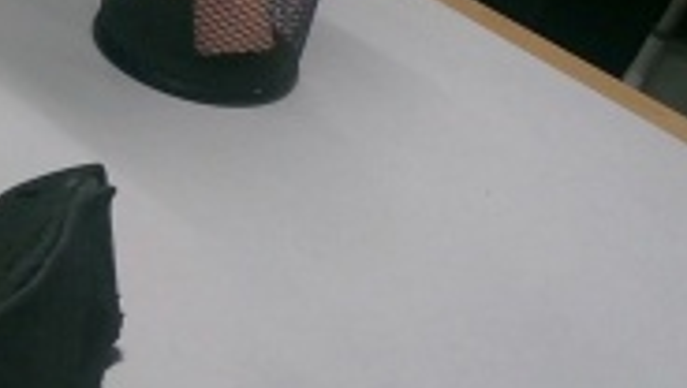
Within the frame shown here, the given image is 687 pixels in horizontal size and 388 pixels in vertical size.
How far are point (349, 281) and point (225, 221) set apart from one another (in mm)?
42

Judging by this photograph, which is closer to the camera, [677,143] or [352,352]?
[352,352]

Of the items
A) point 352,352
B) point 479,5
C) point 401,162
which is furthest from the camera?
point 479,5

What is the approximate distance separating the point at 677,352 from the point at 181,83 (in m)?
0.195

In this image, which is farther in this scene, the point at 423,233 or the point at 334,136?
the point at 334,136

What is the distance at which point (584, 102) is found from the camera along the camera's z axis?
0.422m

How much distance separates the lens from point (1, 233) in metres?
0.078

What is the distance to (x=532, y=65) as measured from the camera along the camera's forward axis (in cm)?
44.2

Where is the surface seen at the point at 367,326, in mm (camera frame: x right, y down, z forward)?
(7, 37, 233)

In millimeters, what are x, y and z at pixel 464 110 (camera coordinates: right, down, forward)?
(56, -39, 369)

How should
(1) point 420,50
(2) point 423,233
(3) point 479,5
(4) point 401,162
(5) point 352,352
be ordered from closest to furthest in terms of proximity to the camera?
(5) point 352,352, (2) point 423,233, (4) point 401,162, (1) point 420,50, (3) point 479,5

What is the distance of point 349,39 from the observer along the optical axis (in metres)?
0.391

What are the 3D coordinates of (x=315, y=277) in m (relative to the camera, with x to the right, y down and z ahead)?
(-0.008, 0.025, 0.242)

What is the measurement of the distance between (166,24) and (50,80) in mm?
44

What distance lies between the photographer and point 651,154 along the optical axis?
1.301ft

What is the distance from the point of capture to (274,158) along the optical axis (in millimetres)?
286

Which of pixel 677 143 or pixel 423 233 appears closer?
pixel 423 233

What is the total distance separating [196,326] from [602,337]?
0.436 ft

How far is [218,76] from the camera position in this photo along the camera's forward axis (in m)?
0.295

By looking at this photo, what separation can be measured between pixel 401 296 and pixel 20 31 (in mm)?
171

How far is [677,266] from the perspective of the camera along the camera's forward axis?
31.5 centimetres

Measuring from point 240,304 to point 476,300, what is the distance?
79 mm

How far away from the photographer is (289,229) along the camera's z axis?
10.09 inches
